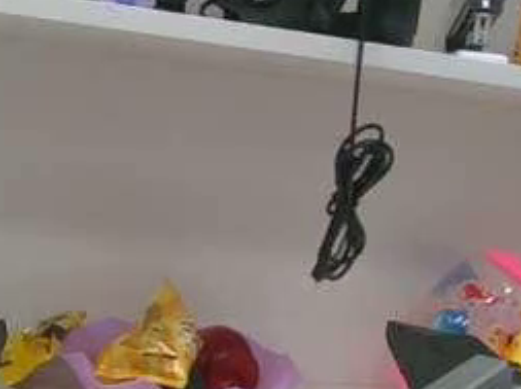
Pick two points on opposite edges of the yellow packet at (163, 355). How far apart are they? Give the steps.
Physical span ≈ 5.6 cm
Opposite edges: (135, 330), (189, 378)
Apparent span = √((189 - 135)² + (378 - 330)²) = 72 px
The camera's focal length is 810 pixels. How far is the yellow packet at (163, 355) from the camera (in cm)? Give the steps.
Depth = focal length · physical span / apparent span = 810 · 5.6 / 72 = 63.0 cm
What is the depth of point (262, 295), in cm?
82.1
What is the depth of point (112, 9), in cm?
54.3
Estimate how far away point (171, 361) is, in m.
0.613
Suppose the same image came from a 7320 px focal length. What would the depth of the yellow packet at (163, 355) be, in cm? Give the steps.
Depth = focal length · physical span / apparent span = 7320 · 5.6 / 72 = 569.3 cm
